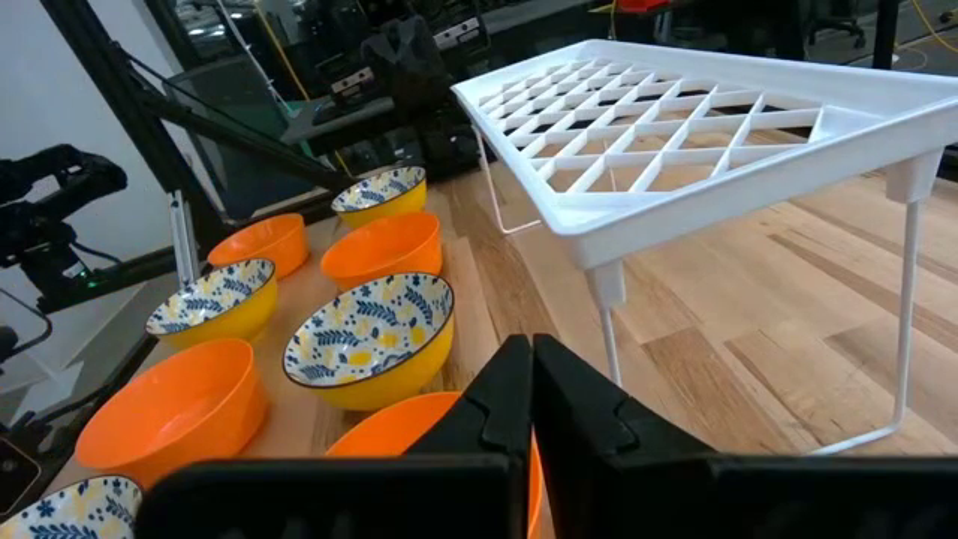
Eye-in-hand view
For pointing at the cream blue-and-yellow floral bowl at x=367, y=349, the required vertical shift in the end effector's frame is down.
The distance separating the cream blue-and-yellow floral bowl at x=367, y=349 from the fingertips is 297mm.
